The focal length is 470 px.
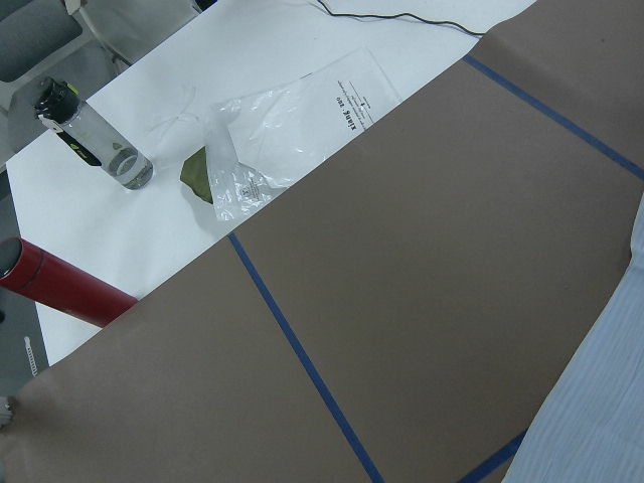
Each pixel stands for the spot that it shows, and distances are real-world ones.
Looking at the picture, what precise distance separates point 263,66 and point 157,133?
0.25m

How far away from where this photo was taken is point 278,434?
1.619 feet

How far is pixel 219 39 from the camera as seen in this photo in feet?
3.38

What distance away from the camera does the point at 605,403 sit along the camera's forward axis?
40.7cm

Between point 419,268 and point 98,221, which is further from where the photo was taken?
point 98,221

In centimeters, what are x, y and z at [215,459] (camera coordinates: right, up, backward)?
(-11.5, -23.2, -50.4)

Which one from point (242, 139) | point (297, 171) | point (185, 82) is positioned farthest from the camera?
point (185, 82)

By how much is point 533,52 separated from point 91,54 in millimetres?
1795

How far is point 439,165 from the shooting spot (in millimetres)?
575

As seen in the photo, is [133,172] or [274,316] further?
[133,172]

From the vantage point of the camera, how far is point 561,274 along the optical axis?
0.47 metres

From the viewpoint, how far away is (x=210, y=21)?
107.5cm

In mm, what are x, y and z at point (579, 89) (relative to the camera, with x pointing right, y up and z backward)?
(306, 185, -556)

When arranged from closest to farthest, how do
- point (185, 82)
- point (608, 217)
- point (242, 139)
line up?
1. point (608, 217)
2. point (242, 139)
3. point (185, 82)

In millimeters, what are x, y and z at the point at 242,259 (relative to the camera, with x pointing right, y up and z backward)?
(-105, -19, -612)

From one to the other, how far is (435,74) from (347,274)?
422 mm

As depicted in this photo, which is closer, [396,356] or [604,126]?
[396,356]

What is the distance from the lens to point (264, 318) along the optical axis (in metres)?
0.56

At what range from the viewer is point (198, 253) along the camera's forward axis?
2.551ft

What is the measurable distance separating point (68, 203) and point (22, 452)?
1.694 ft

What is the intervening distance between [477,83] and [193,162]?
494 mm

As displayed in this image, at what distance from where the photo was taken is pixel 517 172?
0.54 m

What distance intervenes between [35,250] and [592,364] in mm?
644
